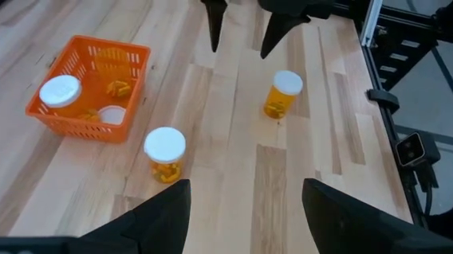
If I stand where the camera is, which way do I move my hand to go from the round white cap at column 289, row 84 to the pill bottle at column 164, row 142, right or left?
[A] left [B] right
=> [A]
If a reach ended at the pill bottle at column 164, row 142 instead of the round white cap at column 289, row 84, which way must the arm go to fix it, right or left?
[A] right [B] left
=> [A]
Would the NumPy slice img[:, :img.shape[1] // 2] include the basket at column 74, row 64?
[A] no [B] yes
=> [B]
